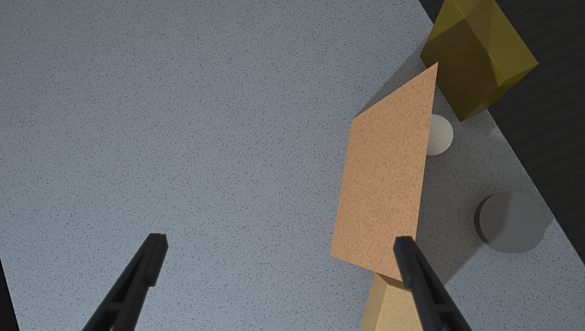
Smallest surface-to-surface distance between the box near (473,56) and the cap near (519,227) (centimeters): 7.7
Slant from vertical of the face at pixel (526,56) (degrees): 90
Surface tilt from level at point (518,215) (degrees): 0
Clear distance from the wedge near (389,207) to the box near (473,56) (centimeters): 5.3
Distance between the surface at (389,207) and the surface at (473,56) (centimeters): 14.5
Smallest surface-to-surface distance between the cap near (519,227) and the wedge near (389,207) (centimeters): 8.0
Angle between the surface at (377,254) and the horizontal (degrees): 71
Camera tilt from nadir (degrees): 13
